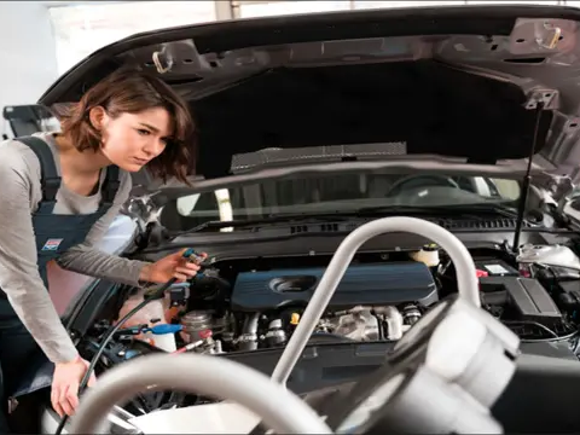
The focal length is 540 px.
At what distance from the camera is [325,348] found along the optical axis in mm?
1321

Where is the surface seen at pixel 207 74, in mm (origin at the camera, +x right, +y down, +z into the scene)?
(-232, -402, 1527)

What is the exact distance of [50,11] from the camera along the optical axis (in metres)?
4.96

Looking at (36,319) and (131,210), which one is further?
(131,210)

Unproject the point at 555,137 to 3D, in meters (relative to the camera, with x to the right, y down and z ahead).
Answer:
(0.89, -0.27, 1.78)

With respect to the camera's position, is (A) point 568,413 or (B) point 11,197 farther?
(B) point 11,197

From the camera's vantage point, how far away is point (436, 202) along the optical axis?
7.01 ft

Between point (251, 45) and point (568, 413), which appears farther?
point (251, 45)

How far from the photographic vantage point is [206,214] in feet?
7.38

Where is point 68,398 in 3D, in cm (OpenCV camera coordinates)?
(-46, 37, 114)

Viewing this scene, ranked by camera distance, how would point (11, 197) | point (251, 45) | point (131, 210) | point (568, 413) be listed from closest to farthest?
point (568, 413) → point (11, 197) → point (251, 45) → point (131, 210)

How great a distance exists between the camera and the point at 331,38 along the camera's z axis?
1.35m

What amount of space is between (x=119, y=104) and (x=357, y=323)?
824mm

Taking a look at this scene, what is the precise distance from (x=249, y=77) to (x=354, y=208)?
2.44ft

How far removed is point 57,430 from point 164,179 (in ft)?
2.36

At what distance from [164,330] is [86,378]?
11.2 inches

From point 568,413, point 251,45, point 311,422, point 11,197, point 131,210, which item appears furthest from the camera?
point 131,210

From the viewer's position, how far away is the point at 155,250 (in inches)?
76.5

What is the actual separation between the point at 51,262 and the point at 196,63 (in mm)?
713

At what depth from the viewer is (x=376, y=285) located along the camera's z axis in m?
1.54

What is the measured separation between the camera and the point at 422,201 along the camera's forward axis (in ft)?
7.04

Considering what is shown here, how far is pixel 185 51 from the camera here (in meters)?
1.37

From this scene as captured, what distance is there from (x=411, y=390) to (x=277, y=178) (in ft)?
4.78
